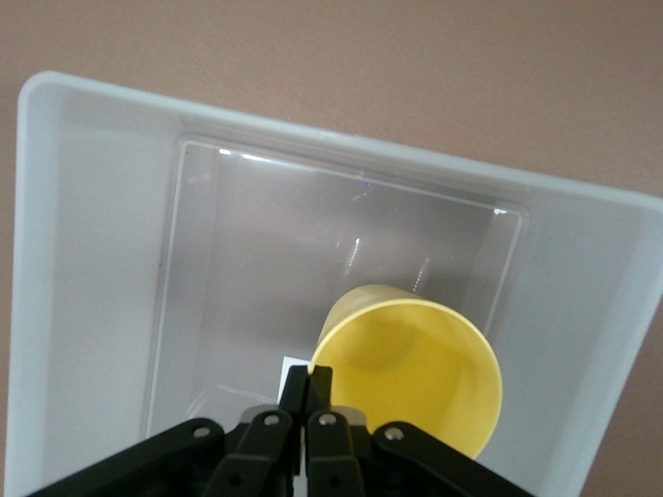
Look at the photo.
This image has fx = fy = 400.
can see the yellow cup = yes
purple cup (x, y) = not in this picture
